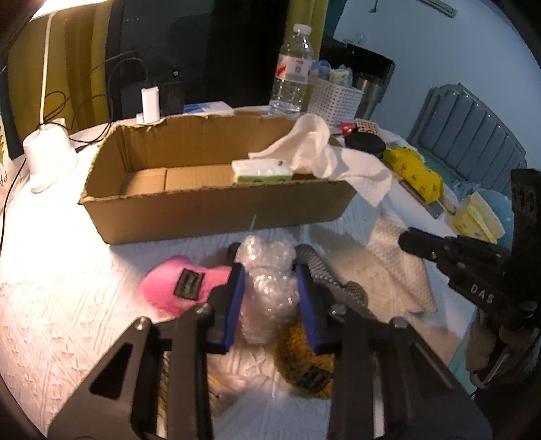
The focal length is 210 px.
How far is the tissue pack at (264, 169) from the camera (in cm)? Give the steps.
Physical size: about 4.9 cm
Endpoints: (232, 171), (292, 169)
Size in the image = sqrt((292 - 232)^2 + (171 - 169)^2) = 60 px
Depth = focal length * physical size / size in the image = 210 * 4.9 / 60 = 17.1 cm
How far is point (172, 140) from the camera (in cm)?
21.6
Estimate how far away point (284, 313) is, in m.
0.111
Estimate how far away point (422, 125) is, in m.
1.439
